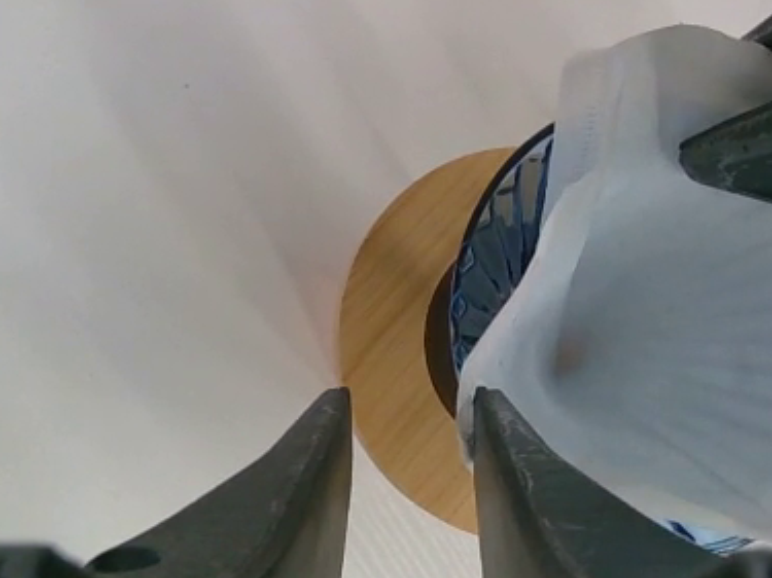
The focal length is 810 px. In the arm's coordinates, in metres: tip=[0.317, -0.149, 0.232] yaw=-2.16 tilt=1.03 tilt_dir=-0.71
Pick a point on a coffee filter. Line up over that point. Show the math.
Coffee filter: pixel (744, 367)
Where the gripper would land: (315, 415)
Gap right in the picture ≈ 0.085 m
Gap up in the picture ≈ 0.010 m
Picture right, in the arm's axes = (cos(yaw), sin(yaw)) = (cos(-2.16), sin(-2.16)) = (-0.556, -0.831)
Picture up, in the arm's axes = (-sin(yaw), cos(yaw)) = (0.831, -0.556)
Move = gap right × picture right + gap up × picture up = 0.085 × (-0.556, -0.831) + 0.010 × (0.831, -0.556) = (-0.039, -0.076) m
New position = tip + move = (0.317, -0.149) + (-0.039, -0.076) = (0.278, -0.225) m
Distance to move = √((-0.039)² + (-0.076)²) = 0.085 m
Lined up before the move (within 0.02 m)? 0.085 ≥ 0.02, so no
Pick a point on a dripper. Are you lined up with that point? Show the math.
Dripper: pixel (501, 233)
Where the gripper would land: (315, 415)
Gap right in the picture ≈ 0.024 m
Gap up in the picture ≈ 0.038 m
Picture right, in the arm's axes = (cos(yaw), sin(yaw)) = (cos(-2.16), sin(-2.16)) = (-0.556, -0.831)
Picture up, in the arm's axes = (-sin(yaw), cos(yaw)) = (0.831, -0.556)
Move = gap right × picture right + gap up × picture up = 0.024 × (-0.556, -0.831) + 0.038 × (0.831, -0.556) = (0.018, -0.041) m
New position = tip + move = (0.317, -0.149) + (0.018, -0.041) = (0.335, -0.190) m
Distance to move = √(0.018² + (-0.041)²) = 0.045 m
Lined up (within 0.02 m)? 0.045 ≥ 0.02, so no
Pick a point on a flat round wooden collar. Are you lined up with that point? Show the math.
Flat round wooden collar: pixel (394, 326)
Where the gripper would land: (315, 415)
Gap right in the picture ≈ 0.012 m
Gap up in the picture ≈ 0.025 m
Picture right, in the arm's axes = (cos(yaw), sin(yaw)) = (cos(-2.16), sin(-2.16)) = (-0.556, -0.831)
Picture up, in the arm's axes = (-sin(yaw), cos(yaw)) = (0.831, -0.556)
Move = gap right × picture right + gap up × picture up = 0.012 × (-0.556, -0.831) + 0.025 × (0.831, -0.556) = (0.014, -0.024) m
New position = tip + move = (0.317, -0.149) + (0.014, -0.024) = (0.331, -0.173) m
Distance to move = √(0.014² + (-0.024)²) = 0.028 m
Lined up (within 0.02 m)? 0.028 ≥ 0.02, so no
